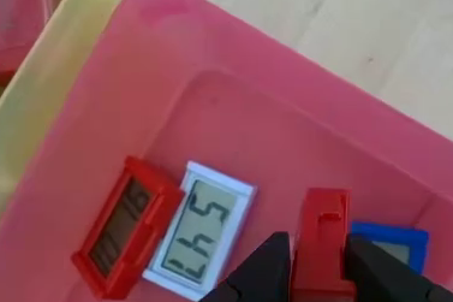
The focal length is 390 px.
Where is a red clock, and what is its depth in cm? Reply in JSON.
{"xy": [111, 260], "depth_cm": 19.2}
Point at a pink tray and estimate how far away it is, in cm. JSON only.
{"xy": [194, 92], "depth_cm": 20.3}
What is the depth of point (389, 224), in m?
0.20
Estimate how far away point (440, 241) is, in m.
0.19
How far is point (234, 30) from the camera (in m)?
0.14
